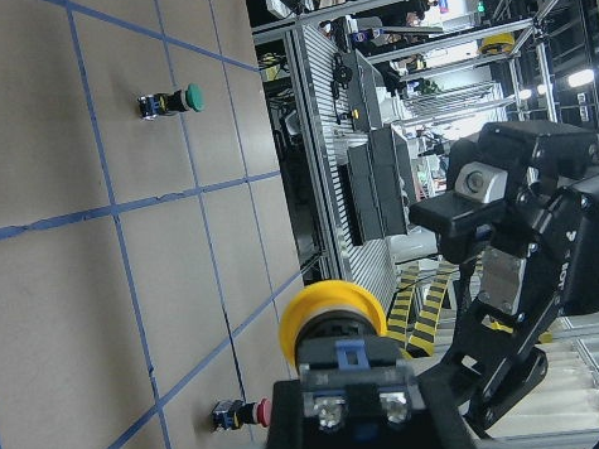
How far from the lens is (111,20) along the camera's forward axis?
749 millimetres

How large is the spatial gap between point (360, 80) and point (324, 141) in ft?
2.141

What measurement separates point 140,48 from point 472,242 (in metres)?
0.677

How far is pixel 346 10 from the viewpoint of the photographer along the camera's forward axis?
1895mm

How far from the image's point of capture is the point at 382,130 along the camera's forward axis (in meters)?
2.057

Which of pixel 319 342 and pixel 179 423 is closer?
pixel 319 342

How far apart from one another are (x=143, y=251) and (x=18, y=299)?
8.56 inches

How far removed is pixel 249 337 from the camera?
1.017m

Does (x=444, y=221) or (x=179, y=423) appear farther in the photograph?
(x=179, y=423)

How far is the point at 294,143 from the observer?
6.666 ft

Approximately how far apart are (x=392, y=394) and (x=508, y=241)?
0.475ft

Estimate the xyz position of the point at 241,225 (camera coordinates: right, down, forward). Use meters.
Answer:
(-0.106, 0.001, 1.072)

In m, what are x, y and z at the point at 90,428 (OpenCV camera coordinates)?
(-0.206, 0.200, 0.587)

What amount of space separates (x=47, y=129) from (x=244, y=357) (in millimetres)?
528

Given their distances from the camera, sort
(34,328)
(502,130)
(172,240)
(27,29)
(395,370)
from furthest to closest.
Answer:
(172,240)
(27,29)
(34,328)
(502,130)
(395,370)

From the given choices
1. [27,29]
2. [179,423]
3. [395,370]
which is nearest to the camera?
[395,370]

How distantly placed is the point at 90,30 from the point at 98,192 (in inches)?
7.84

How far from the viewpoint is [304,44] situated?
6.297 feet

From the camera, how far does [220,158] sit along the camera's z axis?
1024mm

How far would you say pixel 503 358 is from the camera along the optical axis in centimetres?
26.9

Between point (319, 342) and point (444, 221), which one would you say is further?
point (444, 221)

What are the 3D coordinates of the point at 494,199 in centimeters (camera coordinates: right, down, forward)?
(7.8, -1.0, 23.0)

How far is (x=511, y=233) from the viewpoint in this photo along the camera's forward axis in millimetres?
259
